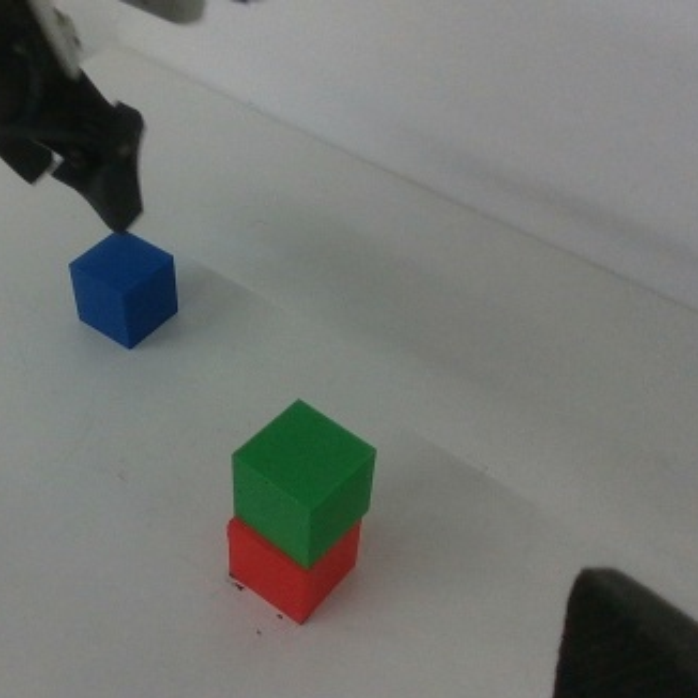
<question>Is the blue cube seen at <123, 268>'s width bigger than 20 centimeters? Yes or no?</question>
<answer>No</answer>
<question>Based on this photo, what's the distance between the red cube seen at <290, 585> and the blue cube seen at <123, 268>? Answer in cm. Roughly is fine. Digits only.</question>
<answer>24</answer>
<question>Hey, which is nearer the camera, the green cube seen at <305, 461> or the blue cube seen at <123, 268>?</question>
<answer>green cube</answer>
